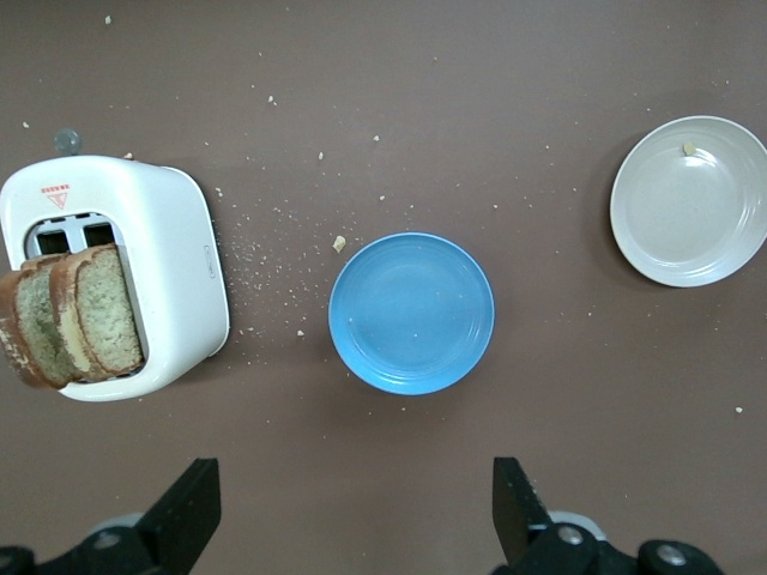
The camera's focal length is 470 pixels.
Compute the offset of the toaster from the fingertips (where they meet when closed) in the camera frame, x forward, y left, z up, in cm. (23.2, 26.0, 13.8)
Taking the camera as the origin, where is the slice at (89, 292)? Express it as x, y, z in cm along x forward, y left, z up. (36.1, 23.4, 0.0)
